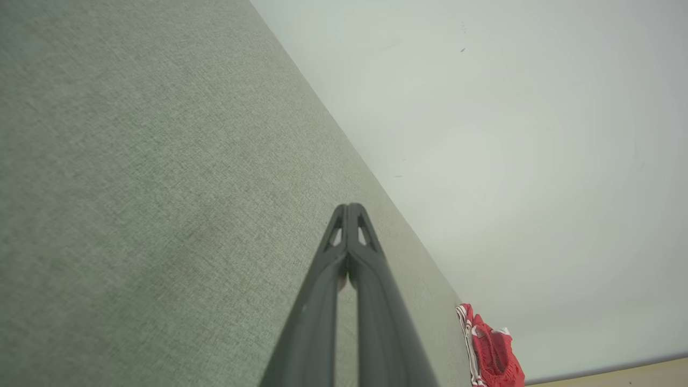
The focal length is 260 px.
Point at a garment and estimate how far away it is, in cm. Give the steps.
Position in the image: (495, 367)
Endpoints: (467, 350), (511, 341)
Size in pixels = √((511 - 467)² + (350 - 341)²) = 45 px
Real size ≈ 8.9 cm
Depth = focal length · real size / size in pixels = 260 · 8.9 / 45 = 51.4 cm
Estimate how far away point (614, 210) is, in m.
0.664
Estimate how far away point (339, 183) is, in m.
0.374
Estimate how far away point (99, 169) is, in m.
0.138
